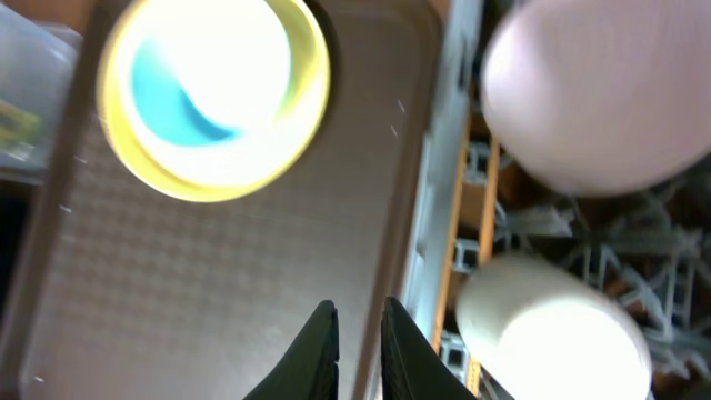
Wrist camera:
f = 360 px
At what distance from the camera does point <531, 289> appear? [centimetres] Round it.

17 centimetres.

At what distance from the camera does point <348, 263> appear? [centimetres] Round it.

27 centimetres.

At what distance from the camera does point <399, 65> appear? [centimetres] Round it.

28 centimetres.

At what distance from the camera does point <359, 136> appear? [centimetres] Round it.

28 centimetres.

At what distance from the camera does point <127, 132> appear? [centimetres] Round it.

29 centimetres.

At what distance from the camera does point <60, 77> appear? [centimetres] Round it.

32 centimetres.

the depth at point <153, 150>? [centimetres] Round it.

29 centimetres.

